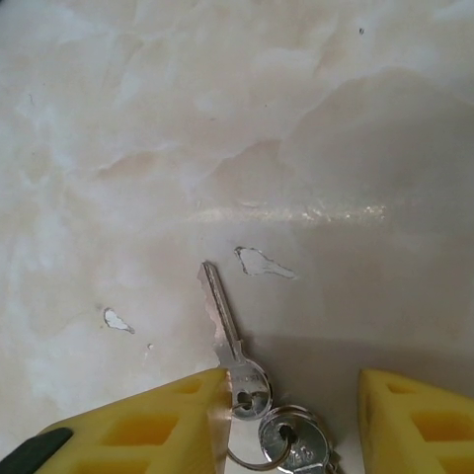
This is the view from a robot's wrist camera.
wrist frame vert delta from the tool axis to the key at (253, 395) - 1 centimeter down
lateral correction for the key at (253, 395) - 1 centimeter left
